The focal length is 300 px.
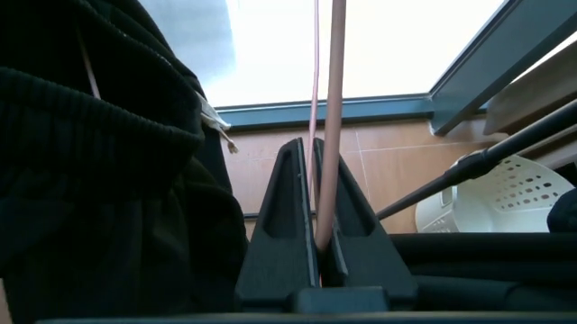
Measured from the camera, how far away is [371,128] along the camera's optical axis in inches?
51.96

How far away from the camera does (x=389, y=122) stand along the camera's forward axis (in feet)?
4.371

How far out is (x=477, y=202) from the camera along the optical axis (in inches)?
44.43

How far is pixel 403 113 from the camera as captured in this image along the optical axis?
4.300ft

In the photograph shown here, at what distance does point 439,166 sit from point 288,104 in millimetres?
710

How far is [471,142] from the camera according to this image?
1.298m

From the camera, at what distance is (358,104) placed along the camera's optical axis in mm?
1327

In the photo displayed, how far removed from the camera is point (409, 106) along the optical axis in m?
1.320

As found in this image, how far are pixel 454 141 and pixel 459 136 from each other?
40 mm

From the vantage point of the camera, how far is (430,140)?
51.14 inches

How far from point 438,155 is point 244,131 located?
0.853m

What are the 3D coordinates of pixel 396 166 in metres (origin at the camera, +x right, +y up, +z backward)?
(0.469, -0.020, -1.249)

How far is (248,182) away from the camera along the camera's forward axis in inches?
48.01

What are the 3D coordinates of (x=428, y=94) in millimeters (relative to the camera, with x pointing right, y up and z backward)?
(654, 309, -1340)

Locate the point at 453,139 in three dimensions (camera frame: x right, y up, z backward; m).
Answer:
(0.750, 0.100, -1.305)
